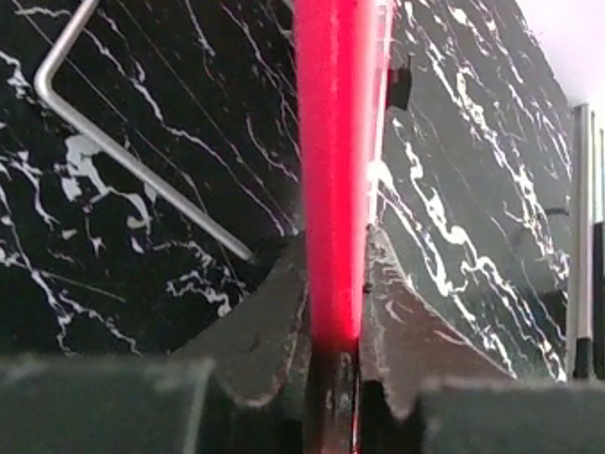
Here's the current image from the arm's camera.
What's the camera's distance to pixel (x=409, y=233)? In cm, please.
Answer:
40.4 cm
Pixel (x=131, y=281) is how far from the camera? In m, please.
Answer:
0.242 m
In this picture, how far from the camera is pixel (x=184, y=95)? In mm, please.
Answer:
285 mm
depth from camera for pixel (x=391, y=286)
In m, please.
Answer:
0.118 m
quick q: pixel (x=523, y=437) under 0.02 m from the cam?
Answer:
no
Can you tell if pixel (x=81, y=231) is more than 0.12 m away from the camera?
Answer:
yes
